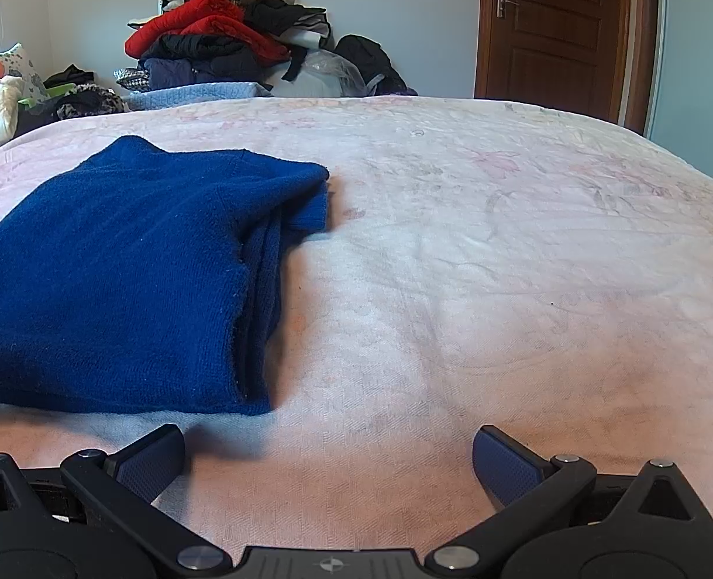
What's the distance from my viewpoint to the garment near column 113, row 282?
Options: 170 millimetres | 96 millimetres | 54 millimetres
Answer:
170 millimetres
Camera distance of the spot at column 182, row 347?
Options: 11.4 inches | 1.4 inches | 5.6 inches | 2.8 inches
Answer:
5.6 inches
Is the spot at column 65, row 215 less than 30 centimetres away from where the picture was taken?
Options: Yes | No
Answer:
Yes
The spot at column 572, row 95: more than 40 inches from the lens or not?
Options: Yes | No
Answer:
Yes
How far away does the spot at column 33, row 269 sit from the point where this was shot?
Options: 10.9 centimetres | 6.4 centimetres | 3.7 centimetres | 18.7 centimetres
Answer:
18.7 centimetres
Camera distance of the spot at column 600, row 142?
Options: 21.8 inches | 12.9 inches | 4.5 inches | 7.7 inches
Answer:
21.8 inches
